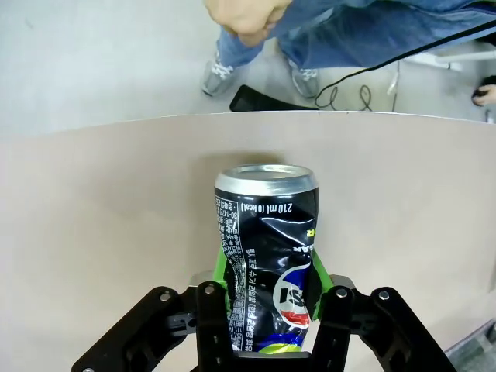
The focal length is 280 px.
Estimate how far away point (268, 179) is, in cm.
11.8
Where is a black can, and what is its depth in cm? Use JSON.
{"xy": [267, 201], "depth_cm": 11.4}
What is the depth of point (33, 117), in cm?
73.3
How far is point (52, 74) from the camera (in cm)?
71.8
